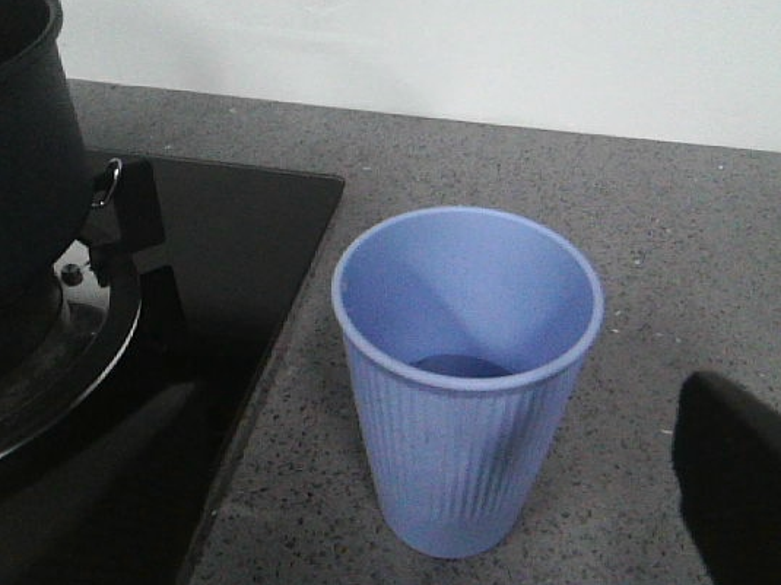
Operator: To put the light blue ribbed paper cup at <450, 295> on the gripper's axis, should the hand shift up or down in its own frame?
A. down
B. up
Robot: A
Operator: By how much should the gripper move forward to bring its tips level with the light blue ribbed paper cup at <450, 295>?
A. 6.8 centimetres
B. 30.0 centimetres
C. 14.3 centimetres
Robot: C
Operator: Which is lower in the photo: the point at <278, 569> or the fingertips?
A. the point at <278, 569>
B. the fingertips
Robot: A
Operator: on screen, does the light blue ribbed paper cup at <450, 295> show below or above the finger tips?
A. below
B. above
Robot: B
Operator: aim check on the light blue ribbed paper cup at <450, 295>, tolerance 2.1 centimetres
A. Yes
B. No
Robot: B
